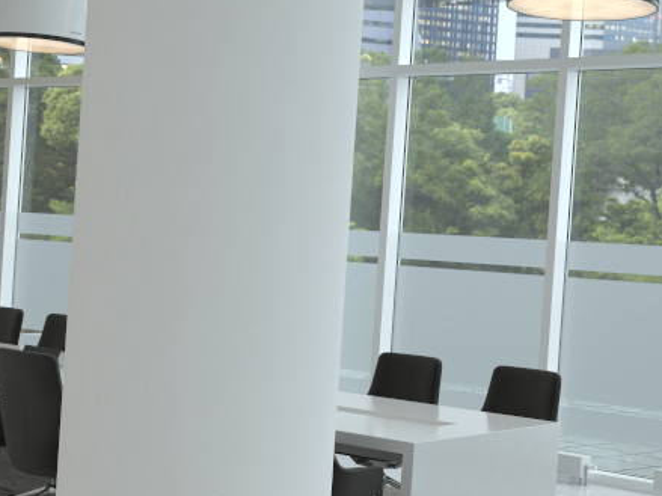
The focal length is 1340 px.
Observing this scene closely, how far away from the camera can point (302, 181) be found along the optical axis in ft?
9.72

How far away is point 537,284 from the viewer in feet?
34.6

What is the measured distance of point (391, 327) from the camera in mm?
11366

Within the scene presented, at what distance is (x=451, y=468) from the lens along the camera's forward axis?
21.1ft

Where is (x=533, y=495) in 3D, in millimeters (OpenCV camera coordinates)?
(1078, 1320, 7135)

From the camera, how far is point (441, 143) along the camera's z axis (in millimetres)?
11163

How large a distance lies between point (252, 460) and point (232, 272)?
415 mm

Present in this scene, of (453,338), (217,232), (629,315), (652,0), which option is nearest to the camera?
(217,232)

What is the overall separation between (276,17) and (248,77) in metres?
0.15

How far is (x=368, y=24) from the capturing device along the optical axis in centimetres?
1166

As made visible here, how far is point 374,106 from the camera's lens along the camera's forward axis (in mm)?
11585

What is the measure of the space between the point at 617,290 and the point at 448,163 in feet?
6.07

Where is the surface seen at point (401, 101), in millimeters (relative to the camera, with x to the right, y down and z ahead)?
(597, -1234, 11323)

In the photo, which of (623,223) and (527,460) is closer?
(527,460)

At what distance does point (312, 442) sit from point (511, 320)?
7.79 metres

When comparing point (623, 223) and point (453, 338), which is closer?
point (623, 223)

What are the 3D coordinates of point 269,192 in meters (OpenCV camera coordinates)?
(-0.14, -0.12, 2.92)

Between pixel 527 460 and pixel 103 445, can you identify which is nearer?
pixel 103 445

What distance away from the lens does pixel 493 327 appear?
10777 mm

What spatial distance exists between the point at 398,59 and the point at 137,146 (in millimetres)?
8508

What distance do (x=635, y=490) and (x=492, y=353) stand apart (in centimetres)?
164

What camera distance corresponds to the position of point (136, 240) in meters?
2.91

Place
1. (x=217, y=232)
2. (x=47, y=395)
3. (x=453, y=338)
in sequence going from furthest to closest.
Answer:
(x=453, y=338)
(x=47, y=395)
(x=217, y=232)
